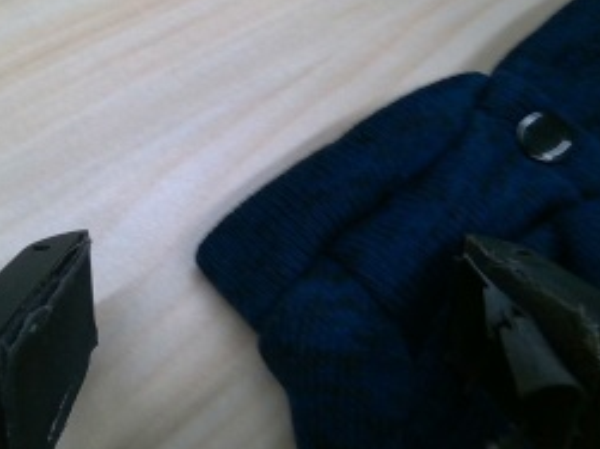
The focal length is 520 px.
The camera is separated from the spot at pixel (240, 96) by 141 millimetres.
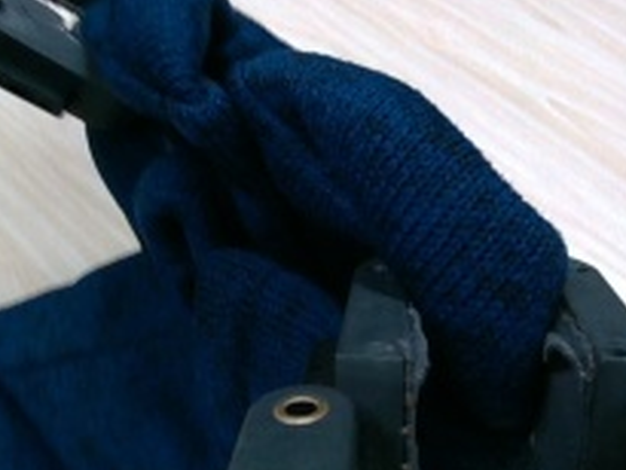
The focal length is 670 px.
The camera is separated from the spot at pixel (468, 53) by 360 millimetres.
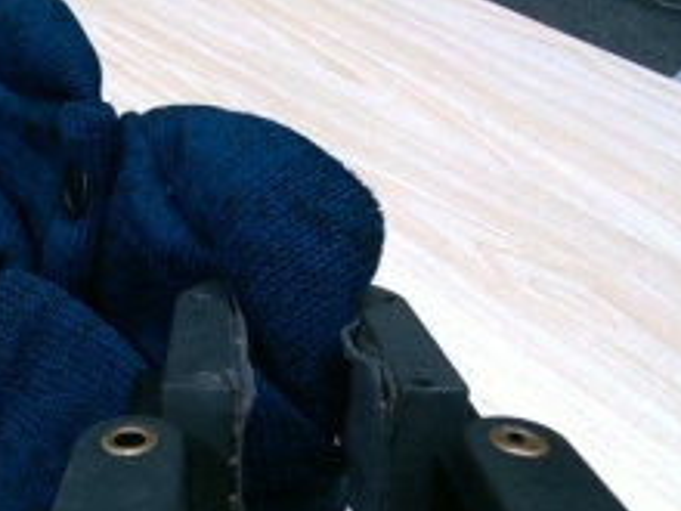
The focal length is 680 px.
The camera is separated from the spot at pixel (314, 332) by 88 millimetres.
